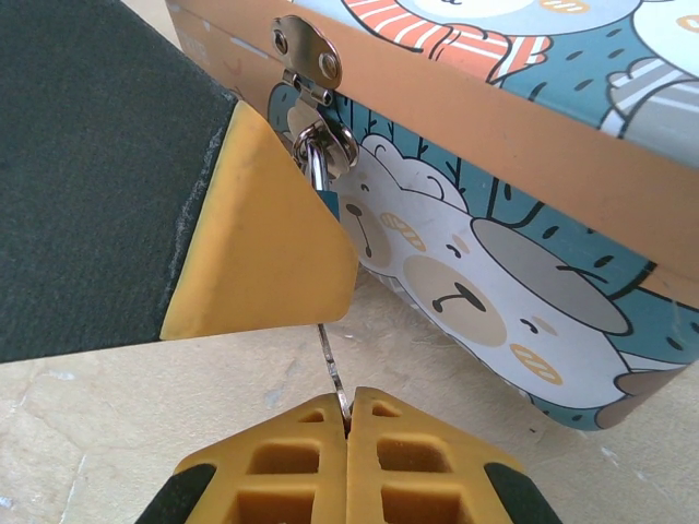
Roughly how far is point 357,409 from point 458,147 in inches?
2.04

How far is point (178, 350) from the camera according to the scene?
170 millimetres

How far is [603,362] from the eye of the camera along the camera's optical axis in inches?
3.09

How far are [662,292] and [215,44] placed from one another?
0.13m

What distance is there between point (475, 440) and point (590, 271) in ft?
0.11

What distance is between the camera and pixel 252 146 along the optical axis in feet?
0.20

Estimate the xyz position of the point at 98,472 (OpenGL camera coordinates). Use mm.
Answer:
(-92, -77, -154)

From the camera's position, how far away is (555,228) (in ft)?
0.22

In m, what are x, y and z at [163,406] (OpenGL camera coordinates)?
(-0.071, -0.055, -0.160)

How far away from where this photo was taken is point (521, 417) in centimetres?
12.9

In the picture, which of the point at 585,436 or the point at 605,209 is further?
the point at 585,436

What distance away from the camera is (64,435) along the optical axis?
0.17 metres

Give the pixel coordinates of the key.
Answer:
(332, 366)

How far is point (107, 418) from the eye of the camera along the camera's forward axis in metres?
0.16

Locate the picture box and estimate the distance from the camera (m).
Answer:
(513,207), 0.072 m

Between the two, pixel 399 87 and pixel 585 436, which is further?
pixel 585 436

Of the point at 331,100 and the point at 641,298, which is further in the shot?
the point at 331,100

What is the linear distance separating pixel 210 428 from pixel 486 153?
0.440ft

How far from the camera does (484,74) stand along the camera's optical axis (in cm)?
6.3
